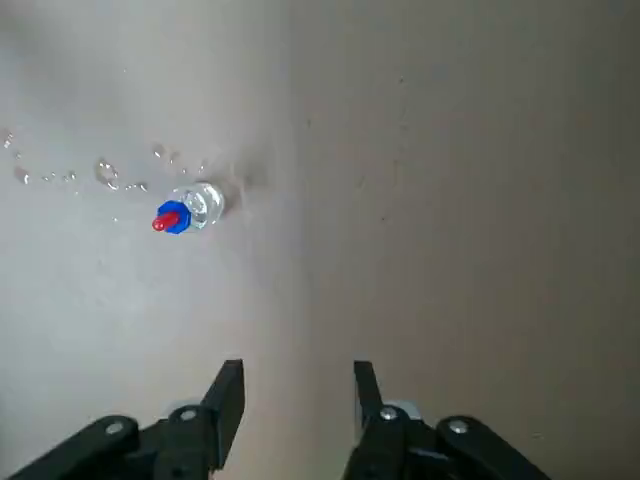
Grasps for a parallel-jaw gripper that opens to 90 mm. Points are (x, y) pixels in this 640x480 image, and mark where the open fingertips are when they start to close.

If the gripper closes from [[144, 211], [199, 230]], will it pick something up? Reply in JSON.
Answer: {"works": true}

